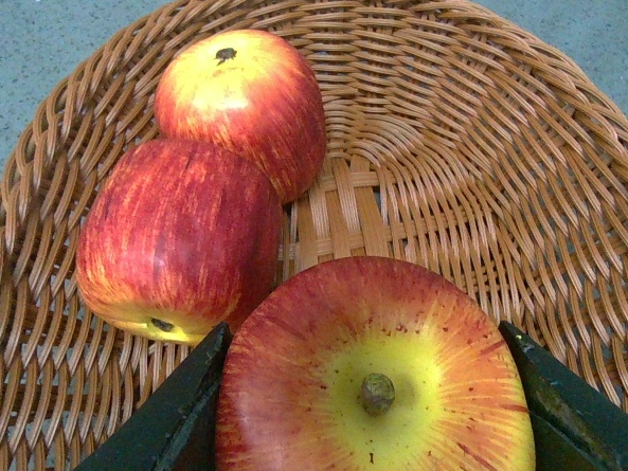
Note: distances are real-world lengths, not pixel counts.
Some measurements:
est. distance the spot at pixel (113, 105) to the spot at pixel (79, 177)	4 centimetres
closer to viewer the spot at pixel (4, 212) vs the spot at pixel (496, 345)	the spot at pixel (496, 345)
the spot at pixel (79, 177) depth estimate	16 centimetres
